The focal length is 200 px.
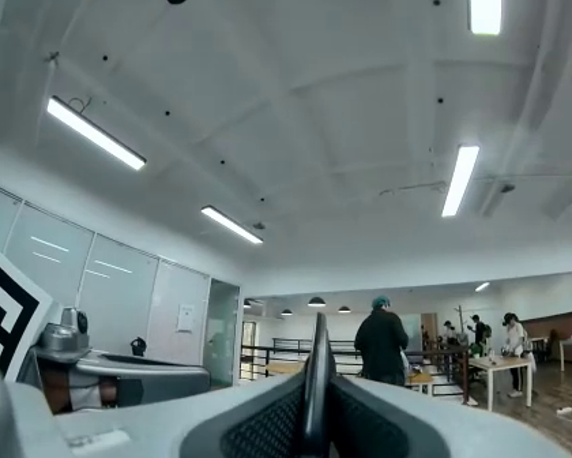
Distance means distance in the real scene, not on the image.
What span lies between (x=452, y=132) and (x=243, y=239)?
4.471m

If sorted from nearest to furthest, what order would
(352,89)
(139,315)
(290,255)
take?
(352,89)
(139,315)
(290,255)

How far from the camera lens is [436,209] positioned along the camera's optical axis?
326.6 cm

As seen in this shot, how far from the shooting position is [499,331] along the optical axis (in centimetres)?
336.8

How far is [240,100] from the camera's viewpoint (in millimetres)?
2319

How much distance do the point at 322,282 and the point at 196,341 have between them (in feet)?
8.568

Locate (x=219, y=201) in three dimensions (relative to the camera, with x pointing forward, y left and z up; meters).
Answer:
(3.817, 1.208, 0.525)

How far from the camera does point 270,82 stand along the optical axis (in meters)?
2.107

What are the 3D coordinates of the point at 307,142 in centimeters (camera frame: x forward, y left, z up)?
(274.8, -25.9, 117.6)

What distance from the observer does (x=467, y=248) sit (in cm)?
280.0

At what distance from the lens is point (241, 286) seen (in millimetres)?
4611

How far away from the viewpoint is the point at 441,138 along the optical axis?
6.972 feet

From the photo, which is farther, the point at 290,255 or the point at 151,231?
the point at 290,255

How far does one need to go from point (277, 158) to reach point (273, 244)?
2325 millimetres

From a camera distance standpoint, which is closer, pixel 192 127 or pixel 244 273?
pixel 192 127

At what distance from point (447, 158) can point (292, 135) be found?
215.9cm

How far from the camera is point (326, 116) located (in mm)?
2377

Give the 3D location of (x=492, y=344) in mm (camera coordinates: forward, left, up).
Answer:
(3378, -5794, -3032)

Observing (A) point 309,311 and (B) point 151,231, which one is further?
(A) point 309,311

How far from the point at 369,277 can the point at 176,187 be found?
3.790 metres

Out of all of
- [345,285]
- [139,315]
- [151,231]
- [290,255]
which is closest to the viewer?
[139,315]

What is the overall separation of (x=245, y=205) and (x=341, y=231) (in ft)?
6.495

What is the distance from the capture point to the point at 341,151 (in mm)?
2780
